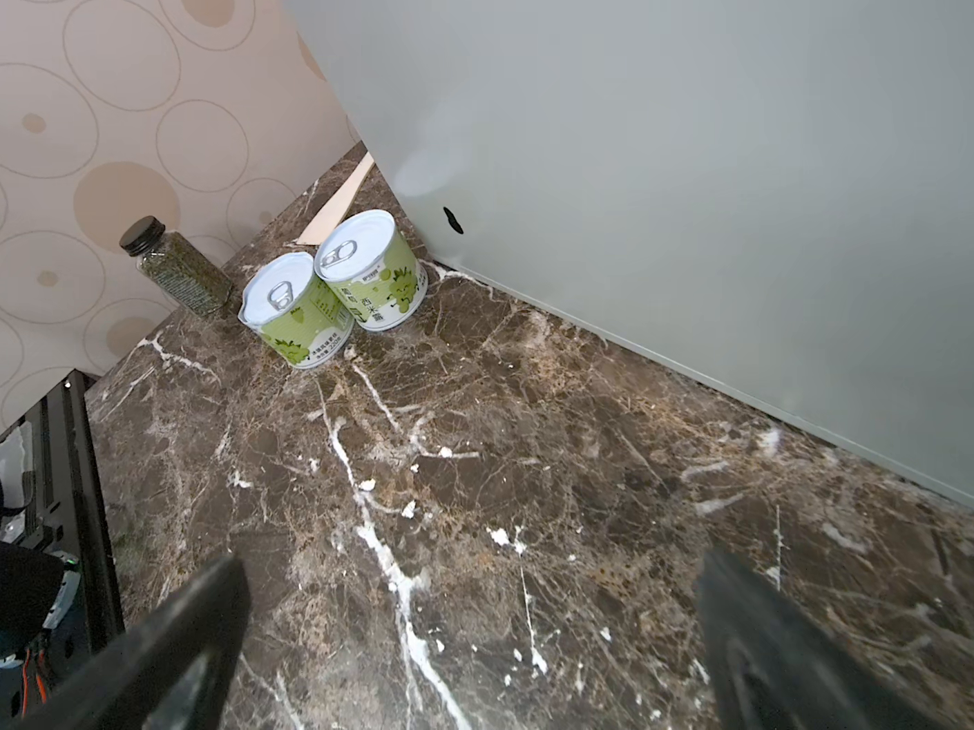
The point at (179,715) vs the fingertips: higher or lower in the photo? Lower
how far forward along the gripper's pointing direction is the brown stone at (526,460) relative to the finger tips Approx. 0.149m
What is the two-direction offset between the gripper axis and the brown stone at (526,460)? Right by 0.036m and down by 0.114m
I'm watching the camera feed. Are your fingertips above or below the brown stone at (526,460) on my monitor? Below
